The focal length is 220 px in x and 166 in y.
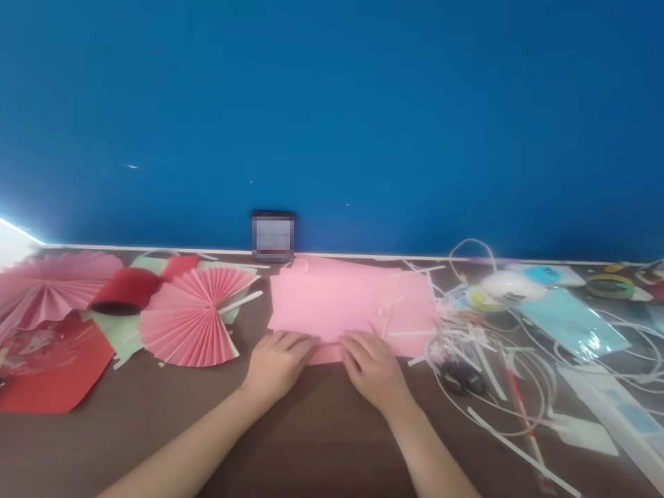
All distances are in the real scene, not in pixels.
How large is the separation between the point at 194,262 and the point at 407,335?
1.446ft

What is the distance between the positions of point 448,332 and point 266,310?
0.329 meters

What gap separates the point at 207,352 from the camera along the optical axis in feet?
0.985

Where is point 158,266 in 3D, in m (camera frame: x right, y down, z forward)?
(-0.346, 0.046, 0.396)

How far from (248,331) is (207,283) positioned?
13.2 cm

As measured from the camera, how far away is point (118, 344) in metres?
0.290

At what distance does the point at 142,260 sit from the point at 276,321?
0.321 m

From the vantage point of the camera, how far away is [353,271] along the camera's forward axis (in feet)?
1.607

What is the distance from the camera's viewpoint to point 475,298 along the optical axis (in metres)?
0.382

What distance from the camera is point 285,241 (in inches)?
17.19

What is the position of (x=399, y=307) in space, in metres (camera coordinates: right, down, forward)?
(0.125, 0.147, 0.442)

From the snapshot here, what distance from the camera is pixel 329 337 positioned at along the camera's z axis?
1.205 ft

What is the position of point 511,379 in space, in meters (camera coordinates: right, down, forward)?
(0.278, 0.272, 0.391)

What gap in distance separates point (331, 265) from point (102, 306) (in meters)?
0.401

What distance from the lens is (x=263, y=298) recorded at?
16.07 inches

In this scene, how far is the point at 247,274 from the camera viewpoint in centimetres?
41.5

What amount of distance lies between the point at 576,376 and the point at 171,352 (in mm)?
637

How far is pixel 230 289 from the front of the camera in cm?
37.7
